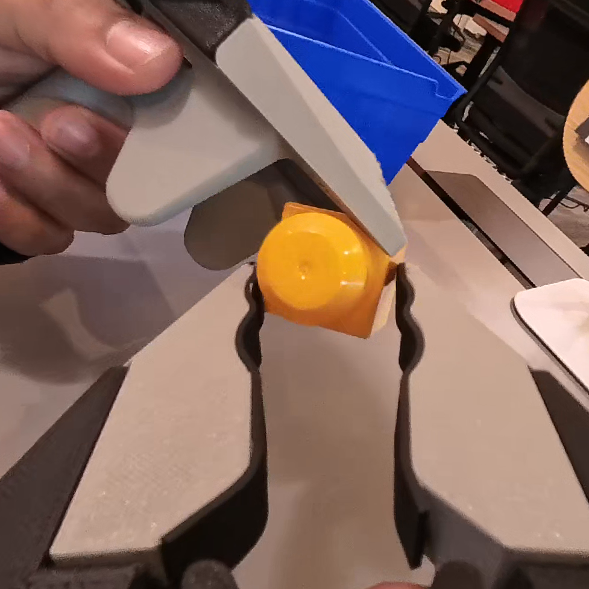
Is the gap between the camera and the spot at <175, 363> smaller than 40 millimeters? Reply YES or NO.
NO
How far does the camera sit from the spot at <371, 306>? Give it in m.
0.126 meters
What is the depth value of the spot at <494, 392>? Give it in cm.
8.4 centimeters
